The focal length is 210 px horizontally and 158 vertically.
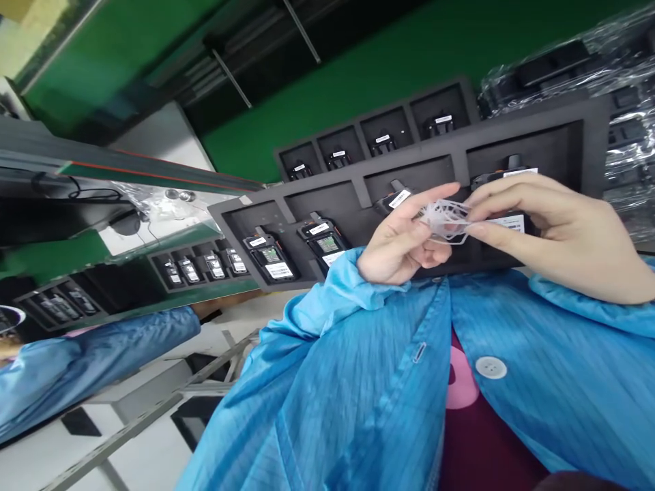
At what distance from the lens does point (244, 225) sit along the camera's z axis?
0.37 metres

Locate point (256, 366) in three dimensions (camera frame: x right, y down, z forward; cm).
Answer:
(-7.1, 16.1, 22.0)

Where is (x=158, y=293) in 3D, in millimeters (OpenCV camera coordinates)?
(-694, 262, 936)

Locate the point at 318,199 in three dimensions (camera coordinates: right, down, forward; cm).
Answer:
(-1.2, -9.0, 31.6)

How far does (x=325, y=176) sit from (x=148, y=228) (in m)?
0.92

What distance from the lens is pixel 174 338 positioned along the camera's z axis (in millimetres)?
1099

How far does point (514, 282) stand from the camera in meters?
0.22

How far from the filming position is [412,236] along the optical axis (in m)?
0.16

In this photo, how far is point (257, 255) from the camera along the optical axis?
1.241 feet

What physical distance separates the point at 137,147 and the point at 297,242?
881 mm

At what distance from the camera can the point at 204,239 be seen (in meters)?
0.79

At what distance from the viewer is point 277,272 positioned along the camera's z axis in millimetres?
389

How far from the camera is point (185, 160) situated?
74.3cm

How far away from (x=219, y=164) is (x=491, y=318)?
0.89 metres

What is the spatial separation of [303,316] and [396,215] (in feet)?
0.67

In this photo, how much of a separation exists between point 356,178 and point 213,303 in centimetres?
152.3

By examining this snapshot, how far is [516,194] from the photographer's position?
0.431ft

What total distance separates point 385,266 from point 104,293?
1.12m
